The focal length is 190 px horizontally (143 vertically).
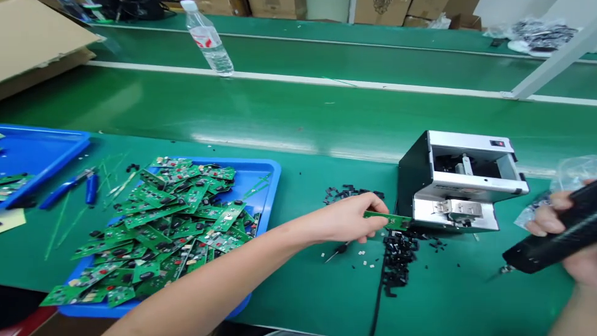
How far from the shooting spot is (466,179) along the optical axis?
228 mm

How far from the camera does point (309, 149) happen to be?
478 mm

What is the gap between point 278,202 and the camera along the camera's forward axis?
397mm

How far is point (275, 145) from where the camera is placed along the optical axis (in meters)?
0.501

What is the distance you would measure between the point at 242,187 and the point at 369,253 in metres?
0.300

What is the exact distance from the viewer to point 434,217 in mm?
265

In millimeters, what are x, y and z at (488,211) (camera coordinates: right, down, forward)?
(295, 90, 256)

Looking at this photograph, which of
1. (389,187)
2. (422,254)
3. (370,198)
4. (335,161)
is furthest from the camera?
(335,161)

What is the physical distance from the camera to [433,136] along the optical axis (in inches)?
10.85

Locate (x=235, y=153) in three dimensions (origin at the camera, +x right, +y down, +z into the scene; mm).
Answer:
(-146, -45, 490)

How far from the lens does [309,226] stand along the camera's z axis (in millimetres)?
209

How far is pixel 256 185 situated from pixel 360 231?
271 millimetres

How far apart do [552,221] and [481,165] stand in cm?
15.3

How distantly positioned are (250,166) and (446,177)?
0.379 meters

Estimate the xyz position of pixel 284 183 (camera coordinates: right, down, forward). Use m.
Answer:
(-0.028, 0.045, 0.425)

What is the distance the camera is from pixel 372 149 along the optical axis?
1.505ft

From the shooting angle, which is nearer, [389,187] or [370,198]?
[370,198]

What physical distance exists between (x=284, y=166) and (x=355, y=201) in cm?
24.3

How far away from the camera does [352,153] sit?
45.7 cm

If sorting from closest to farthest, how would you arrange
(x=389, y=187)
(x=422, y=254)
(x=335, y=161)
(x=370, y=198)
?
(x=370, y=198) < (x=422, y=254) < (x=389, y=187) < (x=335, y=161)

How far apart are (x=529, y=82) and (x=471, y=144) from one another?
1.837 feet
